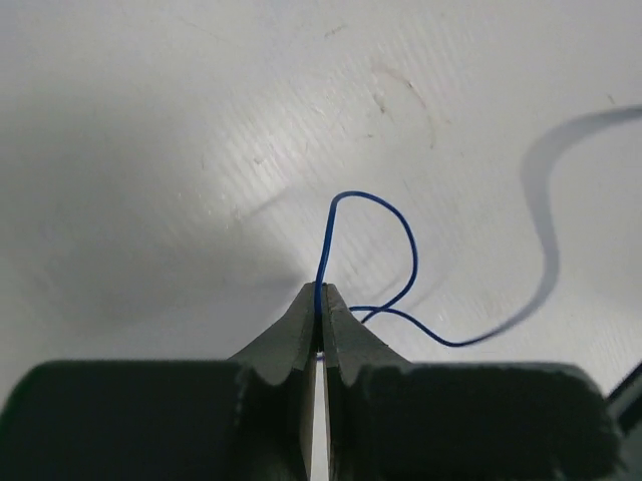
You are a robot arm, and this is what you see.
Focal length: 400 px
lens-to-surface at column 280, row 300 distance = 6 inches
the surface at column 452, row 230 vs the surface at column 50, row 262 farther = the surface at column 452, row 230
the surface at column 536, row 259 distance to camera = 8 inches
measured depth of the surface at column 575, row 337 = 9 inches
